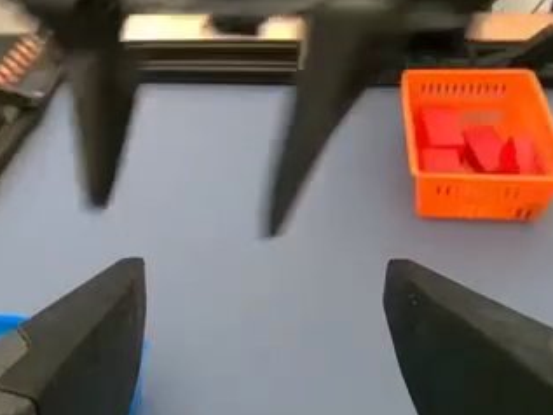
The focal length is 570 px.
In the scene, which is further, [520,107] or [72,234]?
[520,107]

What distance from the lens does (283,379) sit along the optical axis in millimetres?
374

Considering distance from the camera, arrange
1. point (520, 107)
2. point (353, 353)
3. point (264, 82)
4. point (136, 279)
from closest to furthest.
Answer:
point (136, 279)
point (353, 353)
point (520, 107)
point (264, 82)

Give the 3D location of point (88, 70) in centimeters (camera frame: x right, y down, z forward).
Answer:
(-7.0, -5.1, 20.2)

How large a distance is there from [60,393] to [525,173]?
1.501 feet

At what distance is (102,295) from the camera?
8.6cm

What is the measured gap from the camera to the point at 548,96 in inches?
23.53

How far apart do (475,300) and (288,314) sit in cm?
32.9

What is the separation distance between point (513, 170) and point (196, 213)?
26.2cm

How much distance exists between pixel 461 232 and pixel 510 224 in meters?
0.04

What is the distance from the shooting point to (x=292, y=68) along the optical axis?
0.63m

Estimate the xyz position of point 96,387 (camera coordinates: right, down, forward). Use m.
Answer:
(-0.024, 0.024, 0.074)

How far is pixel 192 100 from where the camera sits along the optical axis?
0.62 m

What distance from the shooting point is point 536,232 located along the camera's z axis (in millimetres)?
461

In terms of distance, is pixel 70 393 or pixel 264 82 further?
pixel 264 82

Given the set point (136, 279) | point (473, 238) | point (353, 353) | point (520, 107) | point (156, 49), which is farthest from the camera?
point (156, 49)

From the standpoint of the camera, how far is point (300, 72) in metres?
0.18

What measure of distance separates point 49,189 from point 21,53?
2417 millimetres

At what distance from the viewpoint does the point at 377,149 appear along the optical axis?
1.786 ft

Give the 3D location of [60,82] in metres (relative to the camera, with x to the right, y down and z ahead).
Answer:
(-0.259, -0.149, 0.649)

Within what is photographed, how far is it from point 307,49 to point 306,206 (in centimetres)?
31.5

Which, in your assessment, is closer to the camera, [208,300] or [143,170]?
[208,300]

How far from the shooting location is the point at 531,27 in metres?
0.68
